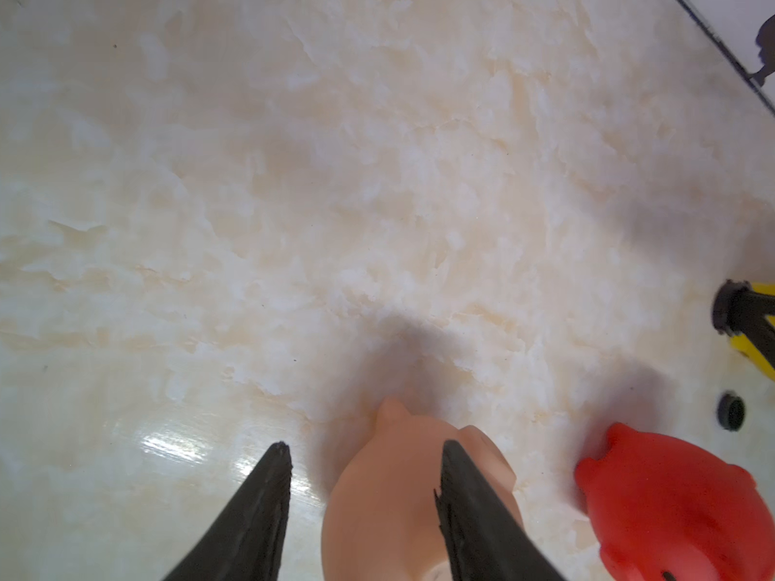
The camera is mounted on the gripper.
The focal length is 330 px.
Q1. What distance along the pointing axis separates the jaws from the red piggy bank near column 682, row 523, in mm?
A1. 66 millimeters

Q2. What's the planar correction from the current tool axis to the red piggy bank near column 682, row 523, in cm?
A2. right by 22.3 centimeters and down by 15.6 centimeters

